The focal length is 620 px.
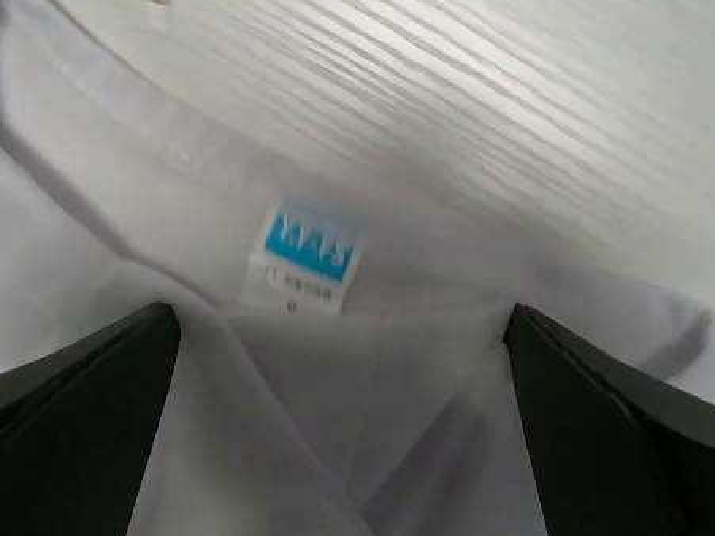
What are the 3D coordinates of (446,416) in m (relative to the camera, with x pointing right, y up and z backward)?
(0.022, -0.036, -0.154)

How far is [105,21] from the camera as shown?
145mm

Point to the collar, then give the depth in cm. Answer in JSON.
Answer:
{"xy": [178, 137], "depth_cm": 14.9}

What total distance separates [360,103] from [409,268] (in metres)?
0.04

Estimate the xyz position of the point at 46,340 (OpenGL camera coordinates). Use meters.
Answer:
(-0.079, -0.018, -0.159)

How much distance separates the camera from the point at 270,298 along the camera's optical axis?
15.3 cm

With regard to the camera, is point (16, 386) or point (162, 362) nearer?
point (16, 386)

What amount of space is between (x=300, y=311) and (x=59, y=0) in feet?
0.31

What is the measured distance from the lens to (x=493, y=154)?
14.3cm

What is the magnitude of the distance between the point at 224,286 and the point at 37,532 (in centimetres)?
7.5

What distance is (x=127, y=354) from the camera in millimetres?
120

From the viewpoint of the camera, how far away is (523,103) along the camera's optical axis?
140mm

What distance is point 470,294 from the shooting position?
0.15m

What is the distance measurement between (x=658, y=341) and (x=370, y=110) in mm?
88

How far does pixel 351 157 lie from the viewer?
146mm

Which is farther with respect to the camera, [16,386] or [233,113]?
[233,113]

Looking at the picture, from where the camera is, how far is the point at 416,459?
6.15 inches
